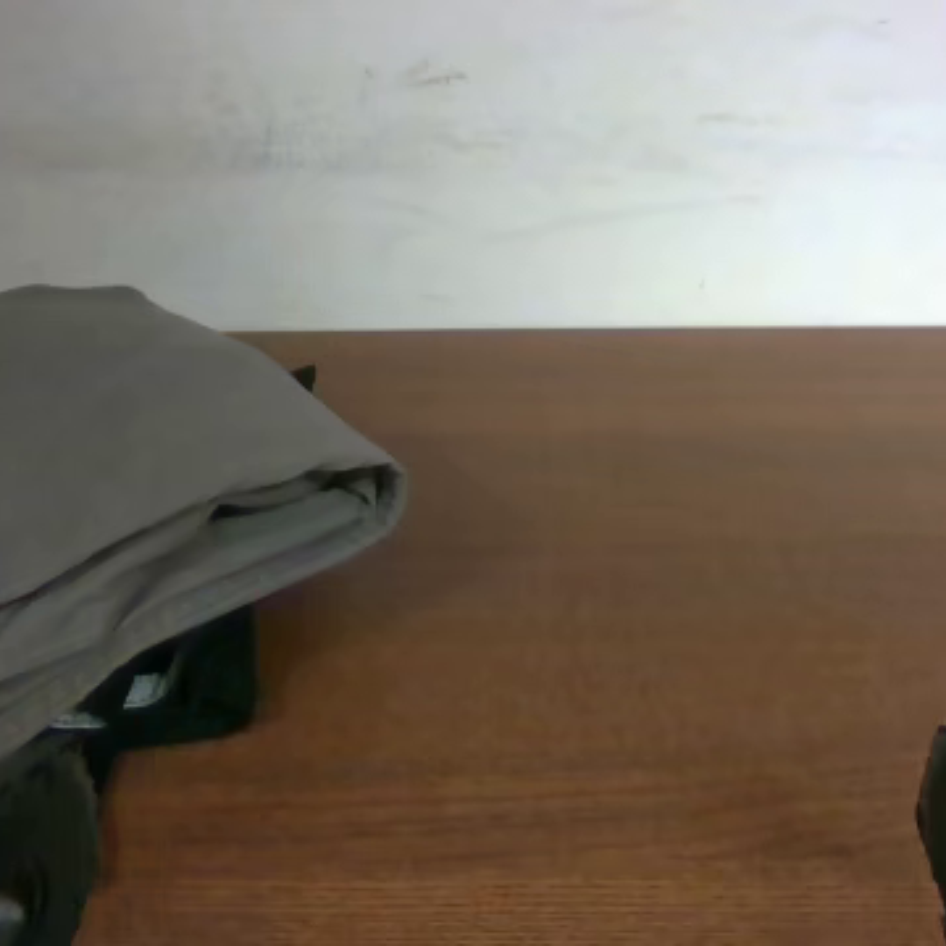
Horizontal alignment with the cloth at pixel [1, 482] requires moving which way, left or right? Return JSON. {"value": "left"}
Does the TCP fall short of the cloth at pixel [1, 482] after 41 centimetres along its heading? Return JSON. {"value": false}
